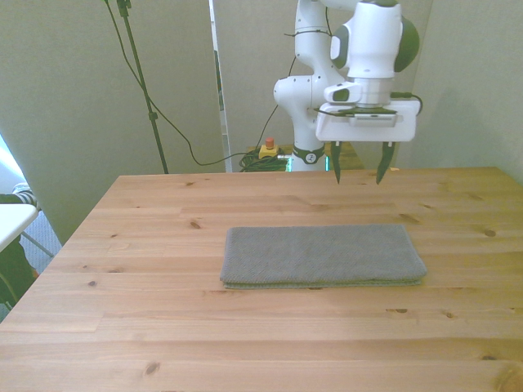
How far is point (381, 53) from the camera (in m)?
0.56
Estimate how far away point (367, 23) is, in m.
0.55
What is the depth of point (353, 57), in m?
0.59
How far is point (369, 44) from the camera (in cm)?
55.6
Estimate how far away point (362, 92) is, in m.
0.59
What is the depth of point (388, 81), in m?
0.58
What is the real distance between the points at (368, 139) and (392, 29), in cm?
20.0
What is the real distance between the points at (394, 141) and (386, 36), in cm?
20.5
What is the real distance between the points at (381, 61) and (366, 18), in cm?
7.7
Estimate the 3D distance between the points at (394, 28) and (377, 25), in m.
0.03
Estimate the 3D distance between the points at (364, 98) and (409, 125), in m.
0.11
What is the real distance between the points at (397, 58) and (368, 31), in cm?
13.5
